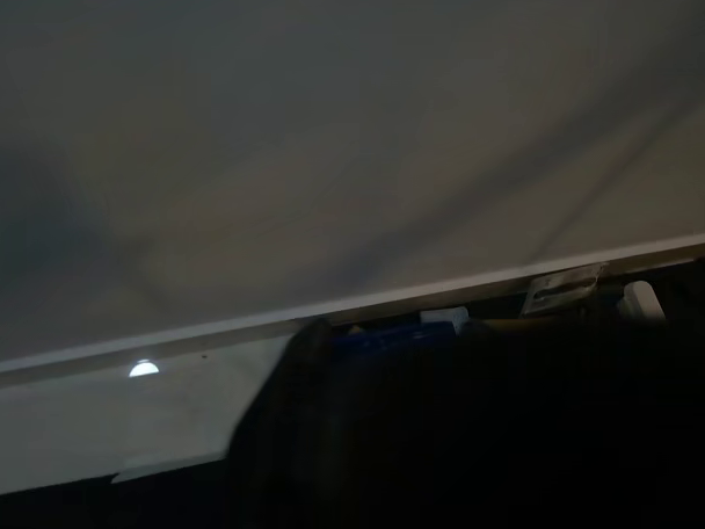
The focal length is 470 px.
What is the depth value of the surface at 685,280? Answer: Approximately 70.5 centimetres
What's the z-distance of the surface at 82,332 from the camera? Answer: Approximately 54.1 centimetres
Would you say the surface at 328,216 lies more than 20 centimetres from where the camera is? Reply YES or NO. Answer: YES
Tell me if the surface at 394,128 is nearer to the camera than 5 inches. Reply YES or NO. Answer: NO
